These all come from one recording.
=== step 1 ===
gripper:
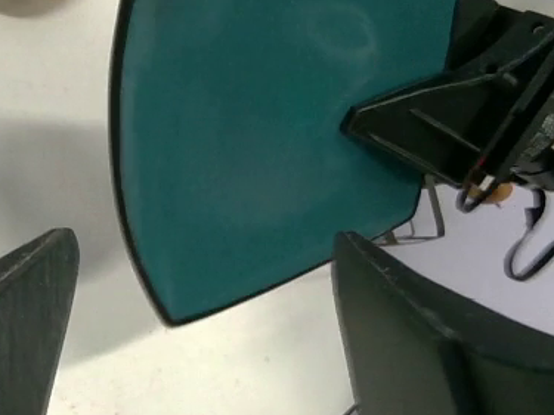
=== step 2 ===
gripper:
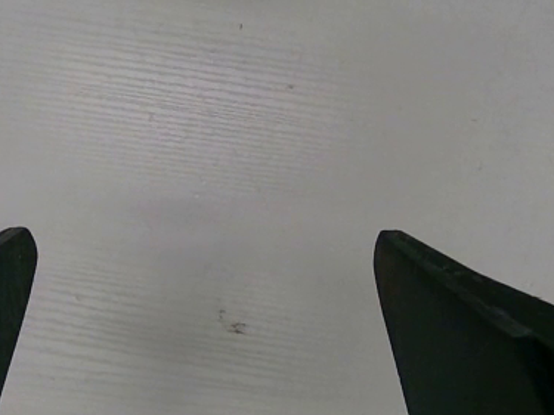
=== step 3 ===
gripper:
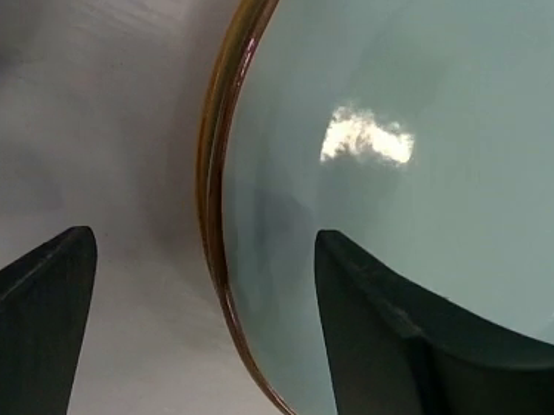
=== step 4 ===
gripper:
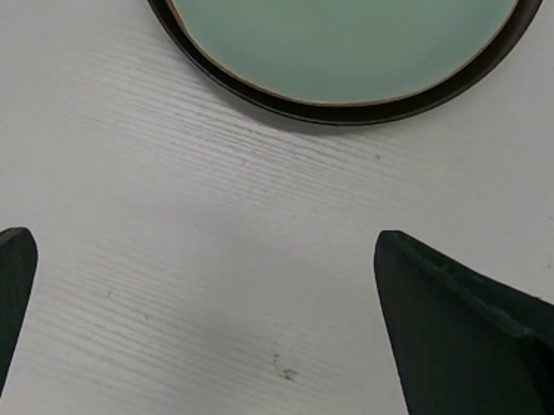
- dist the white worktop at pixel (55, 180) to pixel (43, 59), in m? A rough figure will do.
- 0.07 m
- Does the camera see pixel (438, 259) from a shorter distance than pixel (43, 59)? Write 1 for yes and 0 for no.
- 1
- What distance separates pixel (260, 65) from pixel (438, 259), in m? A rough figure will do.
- 0.20 m
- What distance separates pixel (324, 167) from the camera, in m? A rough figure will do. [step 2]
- 0.31 m
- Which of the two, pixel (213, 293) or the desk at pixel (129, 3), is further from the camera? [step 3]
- pixel (213, 293)
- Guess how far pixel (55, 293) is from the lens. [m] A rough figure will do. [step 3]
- 0.11 m
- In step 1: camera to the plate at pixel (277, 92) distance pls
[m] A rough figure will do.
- 0.24 m
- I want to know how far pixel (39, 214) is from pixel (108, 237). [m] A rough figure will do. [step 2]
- 0.04 m
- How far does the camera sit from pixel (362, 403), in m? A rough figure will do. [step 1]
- 0.13 m
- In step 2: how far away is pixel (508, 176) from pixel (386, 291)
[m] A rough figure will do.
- 0.20 m
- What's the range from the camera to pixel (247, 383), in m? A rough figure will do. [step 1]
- 0.48 m
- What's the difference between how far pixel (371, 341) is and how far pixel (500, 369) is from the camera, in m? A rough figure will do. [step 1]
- 0.05 m
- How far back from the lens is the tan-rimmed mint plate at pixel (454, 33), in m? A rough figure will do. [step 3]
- 0.16 m
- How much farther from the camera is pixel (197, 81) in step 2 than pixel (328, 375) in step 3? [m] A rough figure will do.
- 0.12 m
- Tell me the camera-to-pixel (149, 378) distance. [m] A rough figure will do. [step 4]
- 0.32 m
